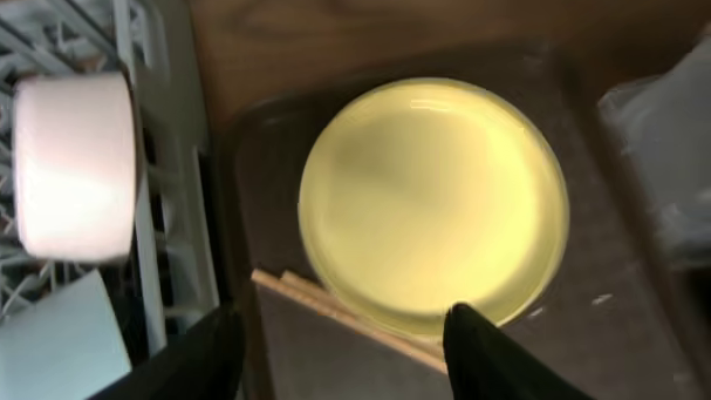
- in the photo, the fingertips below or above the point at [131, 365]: above
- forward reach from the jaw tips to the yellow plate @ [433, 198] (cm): 18
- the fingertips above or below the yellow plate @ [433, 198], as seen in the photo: below
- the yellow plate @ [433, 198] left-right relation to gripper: right
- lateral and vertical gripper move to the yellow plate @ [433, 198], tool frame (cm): right: 7; down: 6
